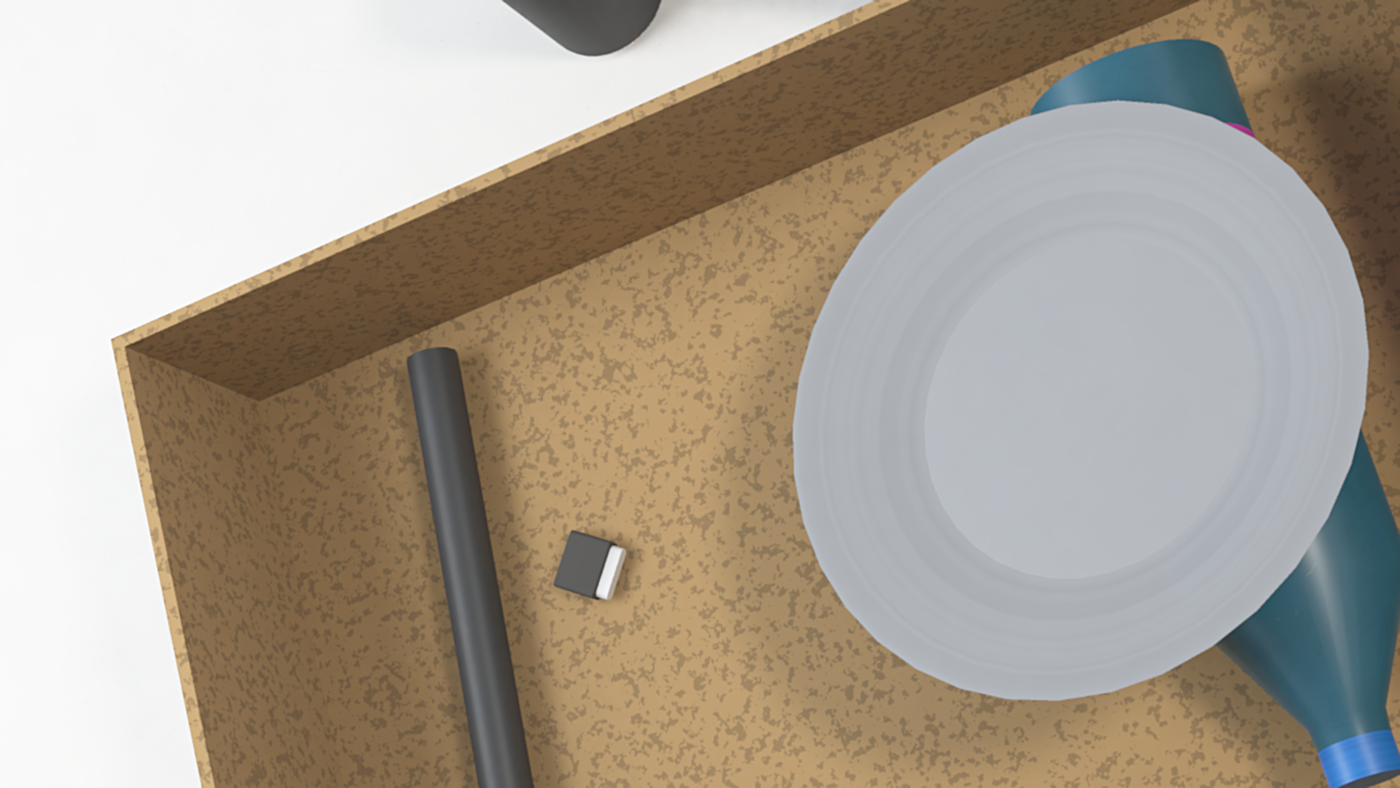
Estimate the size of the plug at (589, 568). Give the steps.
True size ≈ 2.7 cm
Edges: (581, 594), (599, 538)
Size in the image = √((599 − 581)² + (594 − 538)²) = 59 px
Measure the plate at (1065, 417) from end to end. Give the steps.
True size ≈ 24.8 cm
Edges: (877, 639), (1284, 162)
Size in the image = √((1284 − 877)² + (639 − 162)²) = 627 px
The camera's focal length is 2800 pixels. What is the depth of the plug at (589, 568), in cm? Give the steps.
Depth = focal length × true size ÷ size in the image = 2800 × 2.7 ÷ 59 = 128.1 cm
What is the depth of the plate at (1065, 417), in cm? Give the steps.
Depth = focal length × true size ÷ size in the image = 2800 × 24.8 ÷ 627 = 110.7 cm
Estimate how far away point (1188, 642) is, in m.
1.056
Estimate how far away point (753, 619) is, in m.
1.268
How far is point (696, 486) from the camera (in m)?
1.293
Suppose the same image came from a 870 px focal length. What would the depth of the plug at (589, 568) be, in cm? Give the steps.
Depth = focal length × true size ÷ size in the image = 870 × 2.7 ÷ 59 = 39.8 cm
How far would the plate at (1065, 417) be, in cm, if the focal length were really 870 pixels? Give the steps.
Depth = focal length × true size ÷ size in the image = 870 × 24.8 ÷ 627 = 34.4 cm
